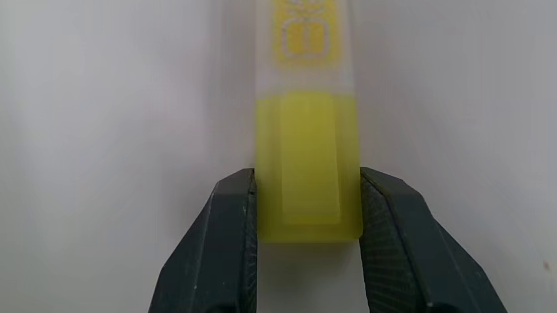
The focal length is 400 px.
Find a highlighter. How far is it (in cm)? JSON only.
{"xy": [307, 107], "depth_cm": 8.8}
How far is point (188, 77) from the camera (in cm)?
11.1
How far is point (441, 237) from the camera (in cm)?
6.6
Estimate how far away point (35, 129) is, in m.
0.108
